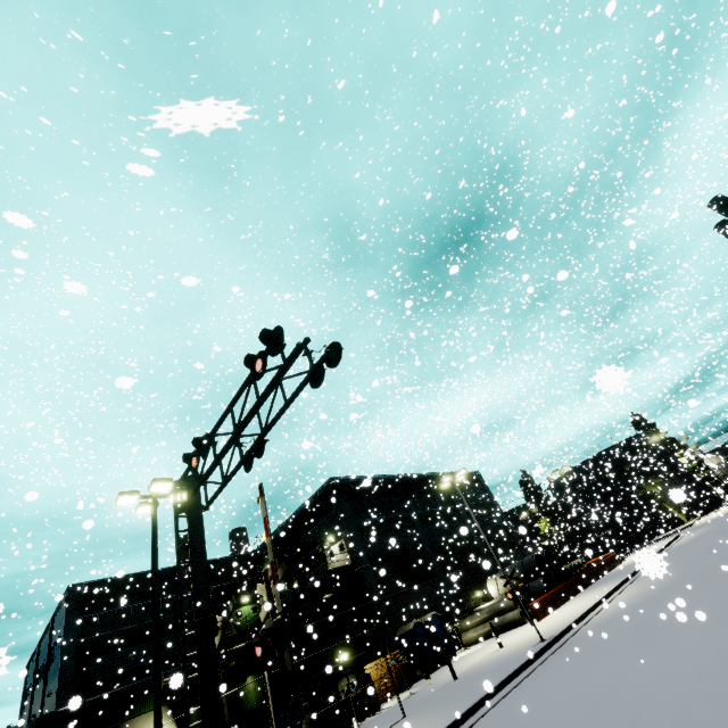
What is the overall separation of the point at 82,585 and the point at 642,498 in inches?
2554

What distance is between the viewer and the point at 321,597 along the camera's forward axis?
94.4ft

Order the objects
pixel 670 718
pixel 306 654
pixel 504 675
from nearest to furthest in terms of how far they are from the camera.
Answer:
1. pixel 670 718
2. pixel 504 675
3. pixel 306 654

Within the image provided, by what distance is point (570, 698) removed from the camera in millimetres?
8953

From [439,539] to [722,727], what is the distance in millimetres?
32741

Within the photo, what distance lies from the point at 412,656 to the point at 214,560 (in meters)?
22.6

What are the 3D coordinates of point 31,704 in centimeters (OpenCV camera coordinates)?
(-3142, 3217, 3438)

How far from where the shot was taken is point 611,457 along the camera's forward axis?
53.8m

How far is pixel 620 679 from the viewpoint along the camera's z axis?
28.5ft

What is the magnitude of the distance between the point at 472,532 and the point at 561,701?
1268 inches

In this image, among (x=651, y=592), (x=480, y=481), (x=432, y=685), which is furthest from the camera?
(x=480, y=481)

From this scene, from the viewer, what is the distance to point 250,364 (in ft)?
27.7

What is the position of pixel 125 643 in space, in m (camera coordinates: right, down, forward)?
(-19.24, 22.55, 29.39)

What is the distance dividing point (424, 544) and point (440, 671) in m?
11.2

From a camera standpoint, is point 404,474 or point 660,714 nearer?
point 660,714

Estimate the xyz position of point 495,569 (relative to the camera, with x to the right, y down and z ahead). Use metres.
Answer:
(13.56, 21.19, 37.56)

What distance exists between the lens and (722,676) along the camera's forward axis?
662 centimetres

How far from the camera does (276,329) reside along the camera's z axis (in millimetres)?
8016

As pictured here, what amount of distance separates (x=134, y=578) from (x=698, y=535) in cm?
4878

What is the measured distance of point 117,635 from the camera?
2944 centimetres

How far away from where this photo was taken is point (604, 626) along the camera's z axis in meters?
14.7

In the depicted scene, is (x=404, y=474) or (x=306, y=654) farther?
(x=404, y=474)

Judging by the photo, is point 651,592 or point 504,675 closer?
point 504,675
